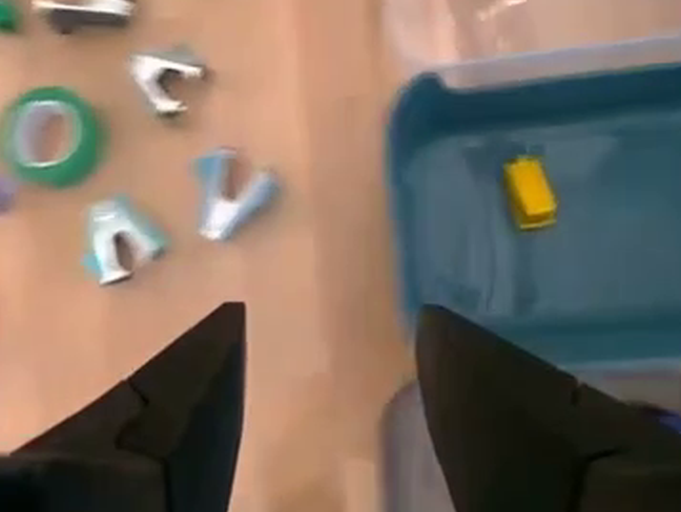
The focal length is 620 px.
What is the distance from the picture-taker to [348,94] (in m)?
0.38

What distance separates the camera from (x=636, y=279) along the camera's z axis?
36.1 cm

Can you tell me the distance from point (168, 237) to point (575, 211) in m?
0.24

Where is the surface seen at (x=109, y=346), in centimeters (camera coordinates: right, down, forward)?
(-14.5, 5.7, 38.0)

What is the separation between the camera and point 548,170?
1.206ft

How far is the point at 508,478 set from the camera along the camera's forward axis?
7.7cm

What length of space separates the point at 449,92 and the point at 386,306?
0.13 m

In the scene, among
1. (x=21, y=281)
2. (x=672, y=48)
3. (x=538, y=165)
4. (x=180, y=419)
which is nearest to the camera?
(x=180, y=419)

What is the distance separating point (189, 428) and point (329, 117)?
0.33 meters

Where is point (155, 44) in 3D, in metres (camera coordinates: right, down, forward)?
(-0.122, -0.138, 0.391)

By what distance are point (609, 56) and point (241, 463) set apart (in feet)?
0.99

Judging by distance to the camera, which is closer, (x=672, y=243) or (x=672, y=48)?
(x=672, y=48)

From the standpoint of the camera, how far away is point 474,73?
32.1 cm

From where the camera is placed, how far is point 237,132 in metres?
0.38

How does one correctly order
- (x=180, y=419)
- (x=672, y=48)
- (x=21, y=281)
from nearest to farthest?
(x=180, y=419)
(x=672, y=48)
(x=21, y=281)

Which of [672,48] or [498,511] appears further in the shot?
[672,48]

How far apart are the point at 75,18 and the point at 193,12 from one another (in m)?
0.08

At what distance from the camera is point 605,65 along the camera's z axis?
12.76 inches

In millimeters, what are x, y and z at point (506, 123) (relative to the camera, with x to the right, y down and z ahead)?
(95, -78, 367)

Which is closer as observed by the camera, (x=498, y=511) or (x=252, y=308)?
(x=498, y=511)

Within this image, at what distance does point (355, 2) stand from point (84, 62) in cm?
18.2

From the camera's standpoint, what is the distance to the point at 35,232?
387 mm

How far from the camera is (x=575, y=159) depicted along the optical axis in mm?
367
